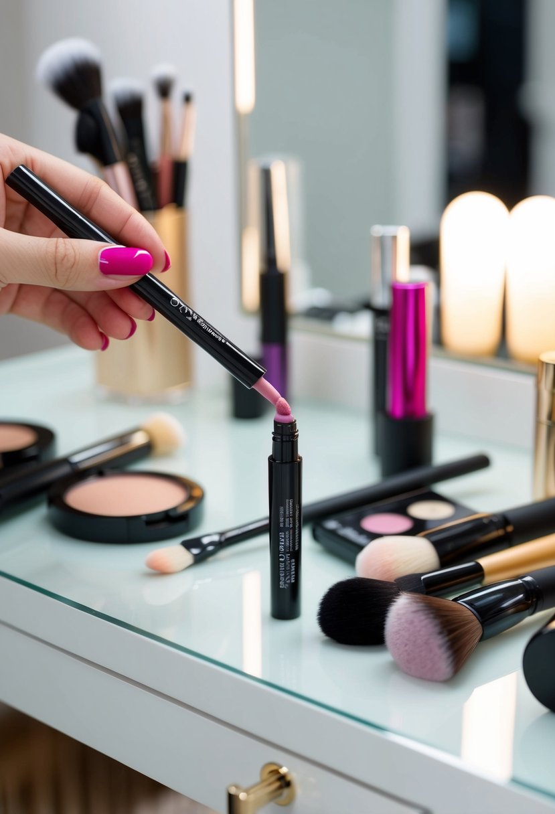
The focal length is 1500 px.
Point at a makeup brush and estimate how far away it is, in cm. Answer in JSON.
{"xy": [312, 513], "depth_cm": 69.7}
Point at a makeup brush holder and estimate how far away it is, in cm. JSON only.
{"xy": [158, 337], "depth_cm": 88.6}
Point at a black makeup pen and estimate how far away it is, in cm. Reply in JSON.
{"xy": [286, 519], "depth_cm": 60.3}
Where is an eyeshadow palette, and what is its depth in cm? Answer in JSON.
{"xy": [385, 521], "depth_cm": 69.5}
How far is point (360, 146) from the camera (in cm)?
100.4
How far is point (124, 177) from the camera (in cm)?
82.3
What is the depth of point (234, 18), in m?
0.877
